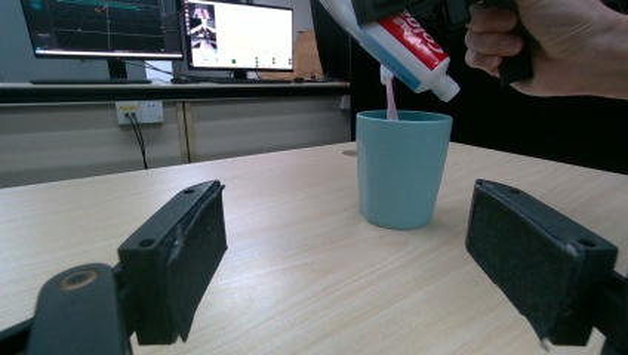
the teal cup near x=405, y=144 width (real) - 7.4 cm.
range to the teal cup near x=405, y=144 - 26.5 cm.
